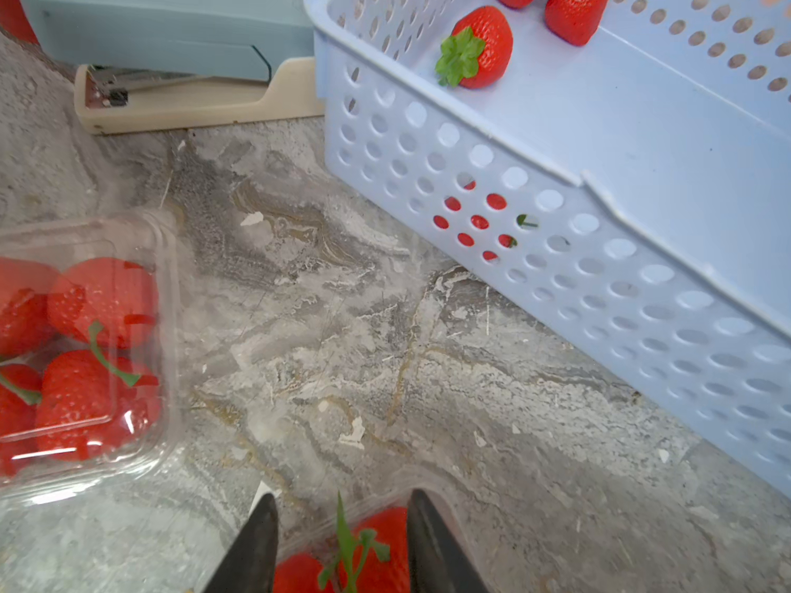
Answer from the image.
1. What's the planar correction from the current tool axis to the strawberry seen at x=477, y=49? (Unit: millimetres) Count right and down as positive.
(77, -125)
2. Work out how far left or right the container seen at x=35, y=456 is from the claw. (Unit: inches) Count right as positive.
-4.3
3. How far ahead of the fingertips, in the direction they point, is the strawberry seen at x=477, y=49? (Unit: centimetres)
19.4
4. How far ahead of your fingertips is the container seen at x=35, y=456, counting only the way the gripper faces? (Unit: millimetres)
25
